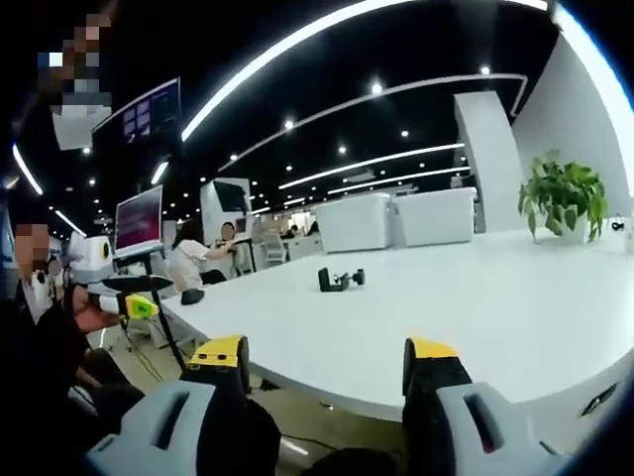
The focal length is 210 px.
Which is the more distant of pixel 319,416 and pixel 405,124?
pixel 405,124
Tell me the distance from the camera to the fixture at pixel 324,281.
approximately 0.48m
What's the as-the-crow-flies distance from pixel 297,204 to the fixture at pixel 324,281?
approximately 4.83m
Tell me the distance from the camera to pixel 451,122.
approximately 3.36m
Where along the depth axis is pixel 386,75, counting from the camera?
approximately 2.21m
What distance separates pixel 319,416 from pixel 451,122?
approximately 5.04m
